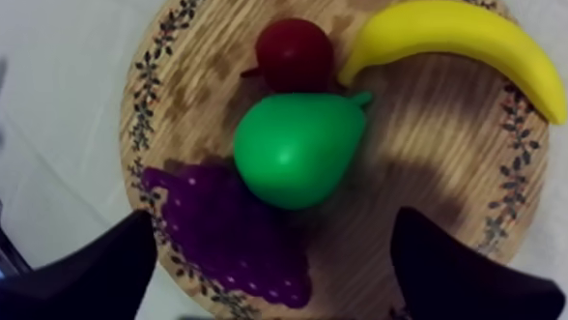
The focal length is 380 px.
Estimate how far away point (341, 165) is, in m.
0.213
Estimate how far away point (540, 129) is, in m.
0.201
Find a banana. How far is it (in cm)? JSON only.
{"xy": [465, 39], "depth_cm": 19.8}
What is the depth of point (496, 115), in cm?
21.4
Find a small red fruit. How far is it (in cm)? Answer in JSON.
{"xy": [294, 53], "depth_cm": 21.3}
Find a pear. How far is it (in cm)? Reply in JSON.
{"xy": [299, 149], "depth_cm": 20.0}
